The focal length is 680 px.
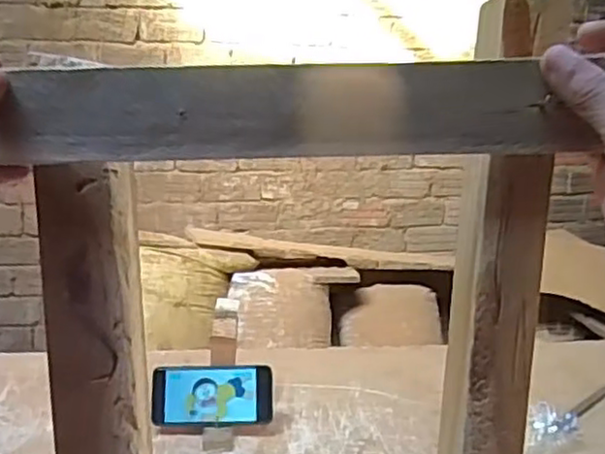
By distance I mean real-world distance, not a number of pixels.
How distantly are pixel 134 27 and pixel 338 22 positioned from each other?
1.967ft

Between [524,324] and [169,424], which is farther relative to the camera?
[169,424]

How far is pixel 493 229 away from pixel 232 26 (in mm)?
1791

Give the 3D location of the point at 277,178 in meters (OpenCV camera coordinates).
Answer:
(-0.076, -0.148, 2.079)

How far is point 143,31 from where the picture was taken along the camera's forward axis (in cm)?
194.1

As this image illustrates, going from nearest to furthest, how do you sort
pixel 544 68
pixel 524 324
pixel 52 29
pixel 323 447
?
pixel 544 68
pixel 524 324
pixel 323 447
pixel 52 29

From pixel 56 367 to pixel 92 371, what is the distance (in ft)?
0.06

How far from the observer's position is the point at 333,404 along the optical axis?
1014 mm

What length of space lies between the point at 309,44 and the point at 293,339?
2.887ft

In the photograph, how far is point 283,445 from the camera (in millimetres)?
889

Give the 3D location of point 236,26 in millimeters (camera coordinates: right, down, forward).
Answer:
(-194, -584, 2004)

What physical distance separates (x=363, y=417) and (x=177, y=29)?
1378 mm

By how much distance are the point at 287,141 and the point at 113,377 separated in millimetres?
143

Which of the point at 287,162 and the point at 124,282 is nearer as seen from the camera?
the point at 124,282

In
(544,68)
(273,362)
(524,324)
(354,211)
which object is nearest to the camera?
(544,68)

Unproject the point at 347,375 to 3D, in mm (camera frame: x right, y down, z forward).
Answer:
(74, 244, 1119)

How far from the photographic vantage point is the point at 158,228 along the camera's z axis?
1.95 metres

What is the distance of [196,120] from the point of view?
0.31 metres

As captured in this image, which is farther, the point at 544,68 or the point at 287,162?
the point at 287,162

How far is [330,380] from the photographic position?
3.588 feet

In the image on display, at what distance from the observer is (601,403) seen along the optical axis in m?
1.03

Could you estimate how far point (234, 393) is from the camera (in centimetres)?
91.2

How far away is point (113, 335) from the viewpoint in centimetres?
32.9
